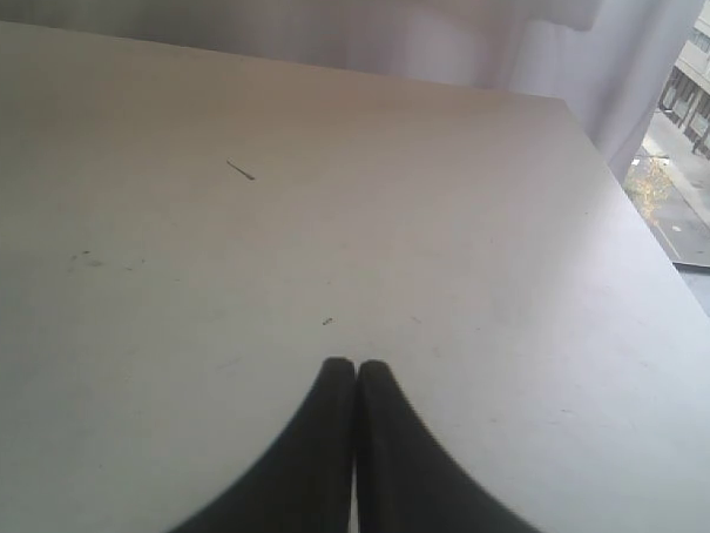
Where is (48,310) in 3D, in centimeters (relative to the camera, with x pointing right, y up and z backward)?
(-15.5, -2.2, -29.6)

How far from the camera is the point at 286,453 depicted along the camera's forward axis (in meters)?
0.081

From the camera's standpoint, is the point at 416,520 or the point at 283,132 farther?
the point at 283,132

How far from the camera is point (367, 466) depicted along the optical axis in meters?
0.085

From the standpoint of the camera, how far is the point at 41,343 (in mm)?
278

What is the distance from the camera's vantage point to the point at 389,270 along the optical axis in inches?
13.94

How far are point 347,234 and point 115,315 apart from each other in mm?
151

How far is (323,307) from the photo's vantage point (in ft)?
1.051

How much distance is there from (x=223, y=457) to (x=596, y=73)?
0.635m

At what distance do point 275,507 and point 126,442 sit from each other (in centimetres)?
19.8

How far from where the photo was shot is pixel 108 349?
0.280 metres

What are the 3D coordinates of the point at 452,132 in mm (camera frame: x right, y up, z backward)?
(92, 127, -540)

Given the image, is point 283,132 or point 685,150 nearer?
point 283,132

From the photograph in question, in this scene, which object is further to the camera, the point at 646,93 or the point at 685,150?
the point at 685,150

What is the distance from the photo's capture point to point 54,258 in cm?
32.9

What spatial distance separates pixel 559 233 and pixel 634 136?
40.7 cm

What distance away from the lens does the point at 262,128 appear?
1.646 ft

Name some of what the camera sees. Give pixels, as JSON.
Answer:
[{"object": "window", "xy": [698, 94]}]
